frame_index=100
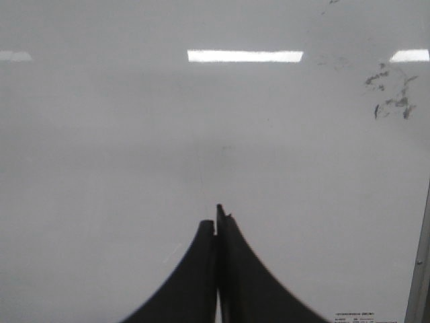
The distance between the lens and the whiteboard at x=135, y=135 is 35.3 cm.
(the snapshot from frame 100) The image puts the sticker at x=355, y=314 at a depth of 40.2 cm.
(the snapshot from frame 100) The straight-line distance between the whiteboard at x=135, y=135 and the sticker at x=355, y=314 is 33.4 cm.
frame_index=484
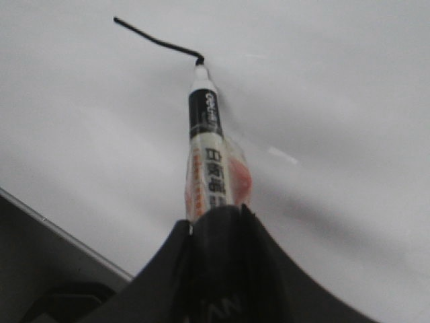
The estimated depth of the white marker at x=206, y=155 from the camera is 13.2 cm.
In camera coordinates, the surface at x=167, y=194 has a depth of 26.8 cm.
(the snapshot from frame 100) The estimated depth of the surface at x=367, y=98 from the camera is 33.6 cm.
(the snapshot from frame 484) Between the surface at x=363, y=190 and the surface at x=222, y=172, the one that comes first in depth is the surface at x=222, y=172.
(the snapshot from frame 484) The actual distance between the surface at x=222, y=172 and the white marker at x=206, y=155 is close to 1.0 cm.
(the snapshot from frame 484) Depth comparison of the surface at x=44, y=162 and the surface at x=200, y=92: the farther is the surface at x=44, y=162.
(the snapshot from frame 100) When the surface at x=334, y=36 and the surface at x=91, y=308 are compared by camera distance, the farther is the surface at x=91, y=308.
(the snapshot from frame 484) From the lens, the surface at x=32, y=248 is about 111.5 cm away.
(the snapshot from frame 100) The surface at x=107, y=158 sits 36.0 cm from the camera.
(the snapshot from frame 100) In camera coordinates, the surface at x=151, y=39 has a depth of 32.6 cm.
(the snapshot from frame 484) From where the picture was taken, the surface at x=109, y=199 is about 31.6 cm away.
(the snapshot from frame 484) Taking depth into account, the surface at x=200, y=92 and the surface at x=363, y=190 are 9.9 cm apart.
